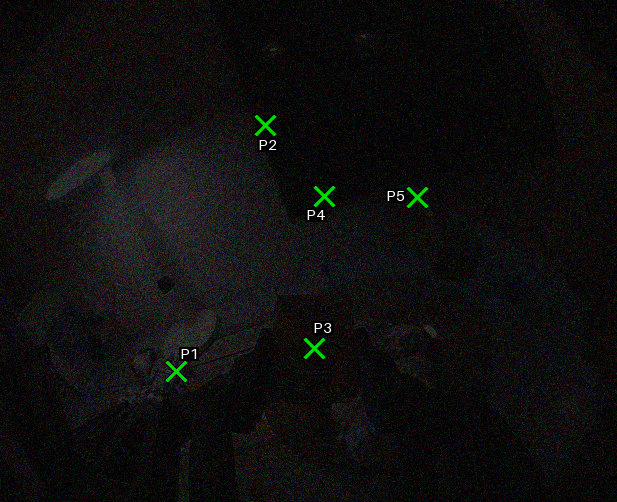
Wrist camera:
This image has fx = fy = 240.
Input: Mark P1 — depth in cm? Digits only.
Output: 36.9
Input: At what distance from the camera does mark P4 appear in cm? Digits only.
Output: 38.5
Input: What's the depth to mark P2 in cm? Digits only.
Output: 31.6
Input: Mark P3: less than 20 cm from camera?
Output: yes
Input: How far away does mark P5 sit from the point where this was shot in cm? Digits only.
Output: 46.9
